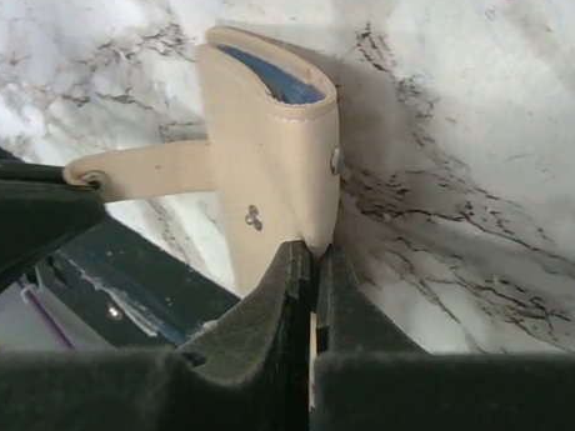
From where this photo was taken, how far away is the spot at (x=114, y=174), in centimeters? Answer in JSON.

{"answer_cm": 19.7}

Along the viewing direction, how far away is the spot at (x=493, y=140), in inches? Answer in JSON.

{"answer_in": 4.9}

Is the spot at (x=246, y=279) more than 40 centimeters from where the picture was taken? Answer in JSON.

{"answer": false}

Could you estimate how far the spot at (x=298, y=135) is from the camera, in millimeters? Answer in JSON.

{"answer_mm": 124}

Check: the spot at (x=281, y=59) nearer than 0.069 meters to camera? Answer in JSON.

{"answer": false}

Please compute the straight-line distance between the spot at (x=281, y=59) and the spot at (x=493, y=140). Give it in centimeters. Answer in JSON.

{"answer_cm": 6.3}

